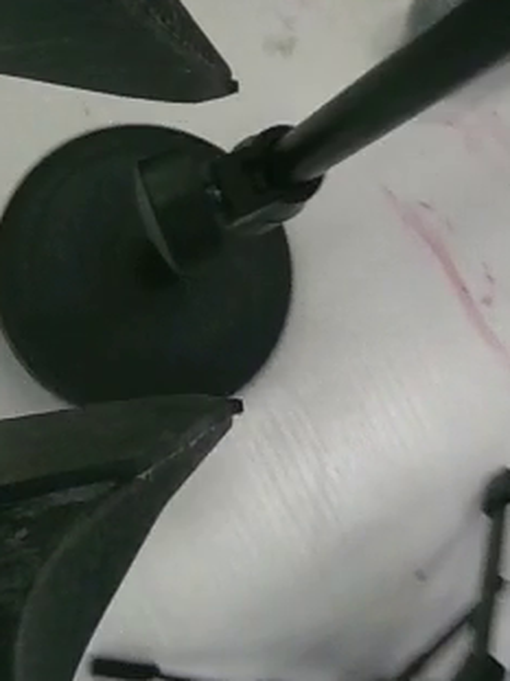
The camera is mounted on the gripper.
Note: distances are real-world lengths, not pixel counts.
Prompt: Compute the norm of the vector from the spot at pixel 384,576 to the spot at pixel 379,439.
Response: 55 mm

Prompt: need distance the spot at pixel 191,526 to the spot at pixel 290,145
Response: 190 mm

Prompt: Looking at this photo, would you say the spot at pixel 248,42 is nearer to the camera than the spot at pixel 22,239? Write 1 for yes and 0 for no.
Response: 0

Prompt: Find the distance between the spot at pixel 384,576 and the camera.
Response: 345 mm

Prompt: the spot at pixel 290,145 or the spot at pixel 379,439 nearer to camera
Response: the spot at pixel 290,145

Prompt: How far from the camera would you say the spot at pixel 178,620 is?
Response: 324 mm

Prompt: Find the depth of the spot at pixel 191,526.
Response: 333 mm

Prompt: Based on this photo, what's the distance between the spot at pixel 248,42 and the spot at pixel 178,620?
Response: 251 mm

